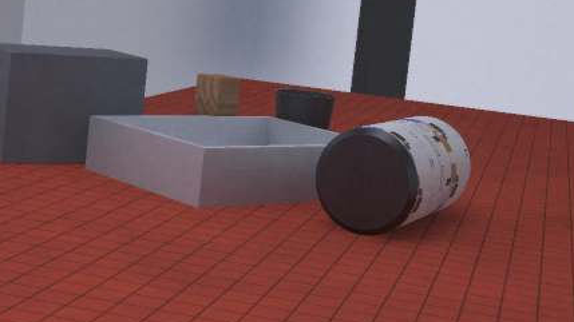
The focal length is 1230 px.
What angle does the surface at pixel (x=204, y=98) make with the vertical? 0 deg
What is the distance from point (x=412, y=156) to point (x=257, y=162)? 0.12 metres
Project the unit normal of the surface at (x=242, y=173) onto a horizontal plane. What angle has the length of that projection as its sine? 90 deg
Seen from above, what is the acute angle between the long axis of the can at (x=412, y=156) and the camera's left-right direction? 66 deg
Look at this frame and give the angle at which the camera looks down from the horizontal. 9 deg
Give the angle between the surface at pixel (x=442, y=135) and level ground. 39 deg
